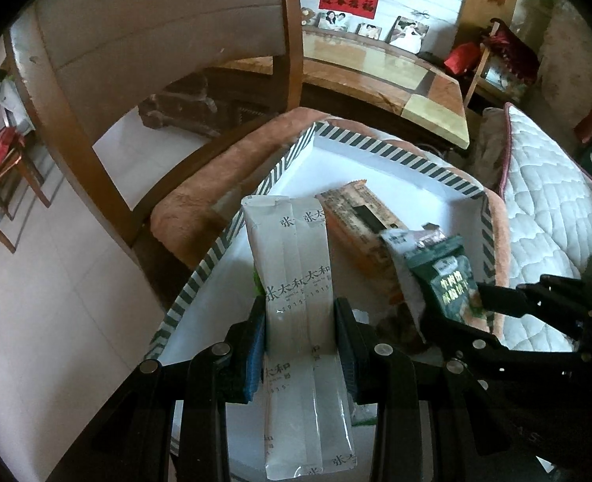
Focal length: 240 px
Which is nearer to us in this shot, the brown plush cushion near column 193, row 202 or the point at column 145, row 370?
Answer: point at column 145, row 370
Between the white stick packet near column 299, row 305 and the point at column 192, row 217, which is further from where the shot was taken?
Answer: point at column 192, row 217
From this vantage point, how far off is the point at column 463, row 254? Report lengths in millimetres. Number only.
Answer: 142
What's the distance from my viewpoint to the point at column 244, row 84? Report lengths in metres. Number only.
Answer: 0.602
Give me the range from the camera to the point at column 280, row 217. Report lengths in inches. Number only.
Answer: 5.1
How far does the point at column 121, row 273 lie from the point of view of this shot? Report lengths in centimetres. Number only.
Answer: 69.3
